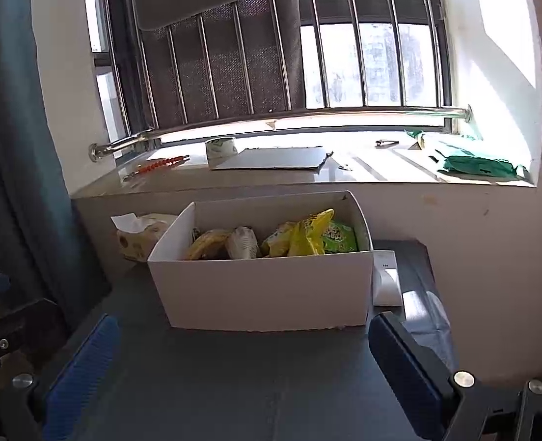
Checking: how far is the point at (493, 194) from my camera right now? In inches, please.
Approximately 19.5 in.
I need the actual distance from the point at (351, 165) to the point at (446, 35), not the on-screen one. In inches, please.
Approximately 26.9 in.
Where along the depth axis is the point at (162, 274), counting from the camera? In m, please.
Approximately 0.368 m.
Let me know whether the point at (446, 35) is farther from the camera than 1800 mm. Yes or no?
No.
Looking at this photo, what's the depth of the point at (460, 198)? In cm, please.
Approximately 51.8 cm.
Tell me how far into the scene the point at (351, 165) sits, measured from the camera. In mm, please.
Approximately 655 mm.
